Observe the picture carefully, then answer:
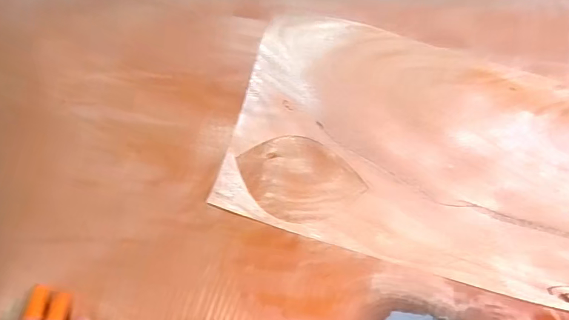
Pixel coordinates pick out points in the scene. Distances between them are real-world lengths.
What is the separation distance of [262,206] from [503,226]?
1.070ft

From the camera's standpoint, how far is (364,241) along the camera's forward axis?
21.78 inches

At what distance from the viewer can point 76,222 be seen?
2.014 ft

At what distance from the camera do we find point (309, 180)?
581 mm

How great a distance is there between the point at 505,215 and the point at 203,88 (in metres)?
0.453

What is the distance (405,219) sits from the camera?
21.97 inches

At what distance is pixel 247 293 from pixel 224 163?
177mm

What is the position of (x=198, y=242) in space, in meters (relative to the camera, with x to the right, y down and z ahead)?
(-0.118, 0.114, 0.579)

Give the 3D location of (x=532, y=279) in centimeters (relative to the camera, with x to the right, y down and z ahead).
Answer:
(31.3, 15.1, 52.0)

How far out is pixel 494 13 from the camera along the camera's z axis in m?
0.696

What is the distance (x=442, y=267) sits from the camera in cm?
53.5

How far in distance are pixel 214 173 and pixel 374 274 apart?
0.257 m

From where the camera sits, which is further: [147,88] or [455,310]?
[147,88]

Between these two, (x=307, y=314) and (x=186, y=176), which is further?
(x=186, y=176)

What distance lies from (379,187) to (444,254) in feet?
0.395

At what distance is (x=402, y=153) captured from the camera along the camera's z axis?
574mm

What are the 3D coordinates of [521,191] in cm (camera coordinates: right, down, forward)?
(32.1, 4.3, 55.5)

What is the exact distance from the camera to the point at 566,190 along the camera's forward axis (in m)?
0.551

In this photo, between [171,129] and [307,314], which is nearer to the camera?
[307,314]

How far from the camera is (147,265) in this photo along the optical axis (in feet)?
1.909

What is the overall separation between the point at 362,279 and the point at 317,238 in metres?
0.077
